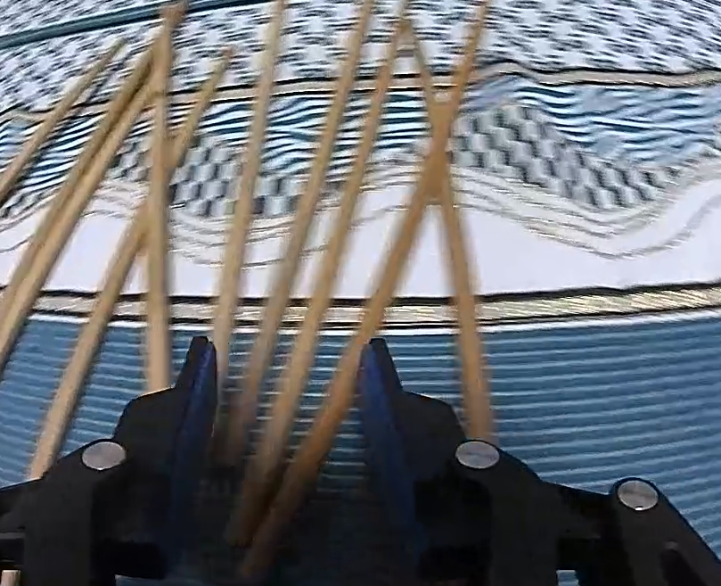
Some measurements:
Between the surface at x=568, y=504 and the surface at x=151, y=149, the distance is 19.2 cm.
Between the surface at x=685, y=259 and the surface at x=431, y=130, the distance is 10.3 cm.
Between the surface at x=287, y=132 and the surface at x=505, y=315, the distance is 10.6 cm.
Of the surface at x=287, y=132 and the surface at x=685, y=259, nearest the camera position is the surface at x=685, y=259.
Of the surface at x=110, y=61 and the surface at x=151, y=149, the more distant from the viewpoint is the surface at x=110, y=61.
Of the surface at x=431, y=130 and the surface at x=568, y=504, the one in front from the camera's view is the surface at x=568, y=504.
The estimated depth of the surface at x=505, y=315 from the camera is 16.2 cm.
